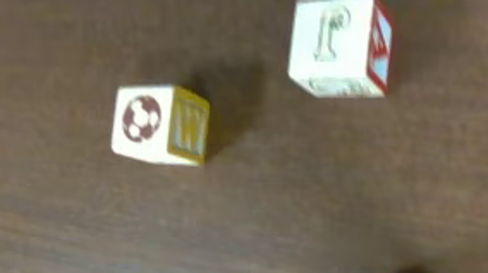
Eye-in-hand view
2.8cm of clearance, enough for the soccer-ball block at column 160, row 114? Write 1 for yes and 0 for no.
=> 0
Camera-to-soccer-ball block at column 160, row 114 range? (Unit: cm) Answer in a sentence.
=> The range from the camera to the soccer-ball block at column 160, row 114 is 23.9cm.
